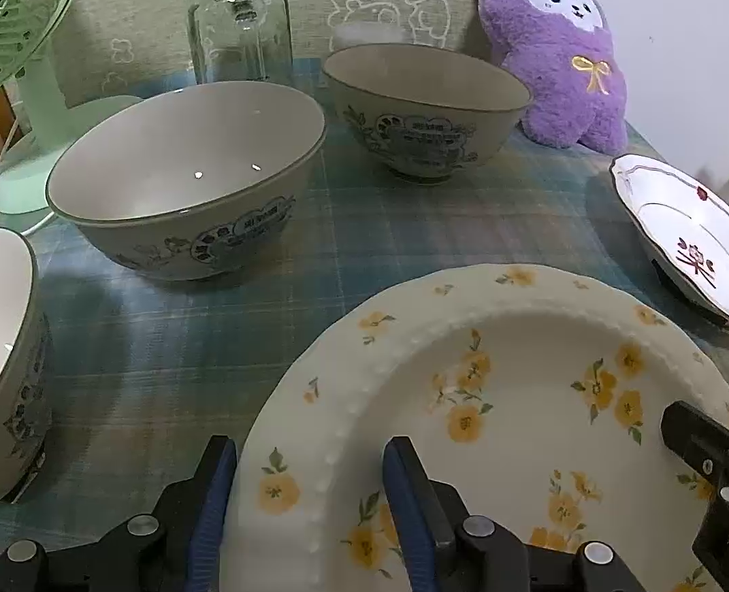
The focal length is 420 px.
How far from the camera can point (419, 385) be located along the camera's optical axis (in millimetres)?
134

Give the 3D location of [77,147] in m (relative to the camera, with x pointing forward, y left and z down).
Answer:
(0.160, 0.136, -0.078)

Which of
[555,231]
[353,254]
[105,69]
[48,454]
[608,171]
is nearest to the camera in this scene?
[48,454]

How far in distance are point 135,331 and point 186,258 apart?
58 millimetres

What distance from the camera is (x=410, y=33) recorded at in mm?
377

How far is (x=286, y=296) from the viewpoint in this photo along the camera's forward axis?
0.192 meters

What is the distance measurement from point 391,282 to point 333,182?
0.089 metres

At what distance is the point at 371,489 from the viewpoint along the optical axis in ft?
0.370

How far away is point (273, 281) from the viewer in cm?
19.7

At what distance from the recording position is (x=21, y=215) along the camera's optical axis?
0.229 meters

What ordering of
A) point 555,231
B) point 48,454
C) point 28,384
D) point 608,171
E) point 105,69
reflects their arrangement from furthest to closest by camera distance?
point 105,69, point 608,171, point 555,231, point 48,454, point 28,384

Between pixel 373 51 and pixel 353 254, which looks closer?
pixel 353 254

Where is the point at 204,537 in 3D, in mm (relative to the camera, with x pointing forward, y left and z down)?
(73, 33, 51)

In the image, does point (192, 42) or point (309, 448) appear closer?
point (309, 448)

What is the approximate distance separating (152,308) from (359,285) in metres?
0.101

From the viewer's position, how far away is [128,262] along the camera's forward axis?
145mm

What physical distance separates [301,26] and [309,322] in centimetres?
33.8

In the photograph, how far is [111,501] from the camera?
0.396 ft

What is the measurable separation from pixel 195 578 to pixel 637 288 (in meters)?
0.256

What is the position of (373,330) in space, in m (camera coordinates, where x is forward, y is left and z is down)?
(0.136, -0.003, 0.011)

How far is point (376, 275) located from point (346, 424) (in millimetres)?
102

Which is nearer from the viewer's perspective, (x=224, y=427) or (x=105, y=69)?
(x=224, y=427)

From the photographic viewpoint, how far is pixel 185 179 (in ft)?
0.647
